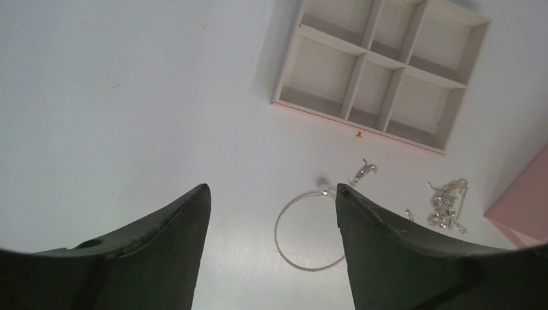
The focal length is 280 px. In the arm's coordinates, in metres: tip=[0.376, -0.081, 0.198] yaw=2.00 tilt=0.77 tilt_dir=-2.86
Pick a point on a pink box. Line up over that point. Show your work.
Pink box: at (518, 213)
Going straight down, the gripper lands at: (252, 151)
Error right in the picture ≈ 0.339 m
Error up in the picture ≈ -0.083 m
Picture right, in the arm's axes = (cos(yaw), sin(yaw)) = (cos(2.00), sin(2.00)) = (-0.416, 0.909)
Picture up, in the arm's axes = (-sin(yaw), cos(yaw)) = (-0.909, -0.416)
Move = error right × picture right + error up × picture up = 0.339 × (-0.416, 0.909) + (-0.083) × (-0.909, -0.416) = (-0.066, 0.343) m
Goal = tip + move = (0.376, -0.081) + (-0.066, 0.343) = (0.310, 0.262) m
Length of the move = √((-0.066)² + 0.343²) = 0.349 m
Lined up already (within 0.02 m)? 0.349 ≥ 0.02, so no
